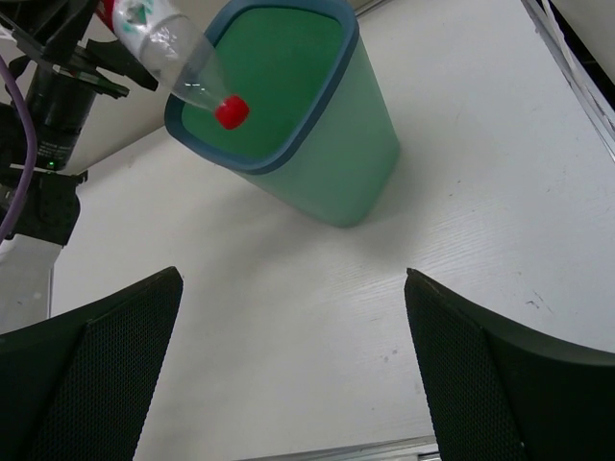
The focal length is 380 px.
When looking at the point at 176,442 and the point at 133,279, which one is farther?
the point at 133,279

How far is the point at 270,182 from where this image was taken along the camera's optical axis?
0.405m

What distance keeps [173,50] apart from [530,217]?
460mm

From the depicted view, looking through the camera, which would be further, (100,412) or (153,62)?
(153,62)

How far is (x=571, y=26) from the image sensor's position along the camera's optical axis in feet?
1.768

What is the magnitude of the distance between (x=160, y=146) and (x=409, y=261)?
2.038 feet

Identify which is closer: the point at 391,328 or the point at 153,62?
the point at 153,62

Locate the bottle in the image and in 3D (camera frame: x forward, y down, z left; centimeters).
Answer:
(172, 53), at (34.0, -16.7, 12.3)

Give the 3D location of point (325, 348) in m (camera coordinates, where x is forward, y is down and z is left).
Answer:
(0.560, 0.167, -0.026)

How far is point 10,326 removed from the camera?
0.396m

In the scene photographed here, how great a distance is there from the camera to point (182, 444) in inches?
24.61

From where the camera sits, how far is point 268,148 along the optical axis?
0.593 metres

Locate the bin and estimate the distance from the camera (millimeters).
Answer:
[356,153], 459 millimeters

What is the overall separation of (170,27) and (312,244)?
36.8cm

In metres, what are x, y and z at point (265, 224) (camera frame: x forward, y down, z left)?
(0.666, -0.021, 0.074)

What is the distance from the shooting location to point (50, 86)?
36.5 centimetres

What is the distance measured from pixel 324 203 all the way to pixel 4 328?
1.248ft

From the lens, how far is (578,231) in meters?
0.457

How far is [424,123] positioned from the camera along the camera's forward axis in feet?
1.918
